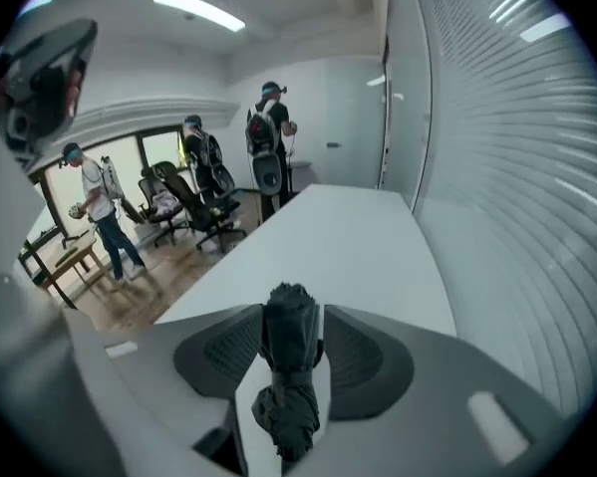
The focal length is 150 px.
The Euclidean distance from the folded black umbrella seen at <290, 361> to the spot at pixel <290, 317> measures 0.05 metres.
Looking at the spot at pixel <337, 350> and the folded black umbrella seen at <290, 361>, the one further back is the folded black umbrella seen at <290, 361>.
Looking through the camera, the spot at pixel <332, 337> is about 0.09 metres away.
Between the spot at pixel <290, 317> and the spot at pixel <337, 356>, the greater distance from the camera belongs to the spot at pixel <290, 317>.
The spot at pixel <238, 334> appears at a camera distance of 0.07 metres.
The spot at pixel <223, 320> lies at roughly 0.07 metres from the camera.
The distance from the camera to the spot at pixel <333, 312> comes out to 0.09 metres.
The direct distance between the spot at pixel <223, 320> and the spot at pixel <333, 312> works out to 0.06 metres.
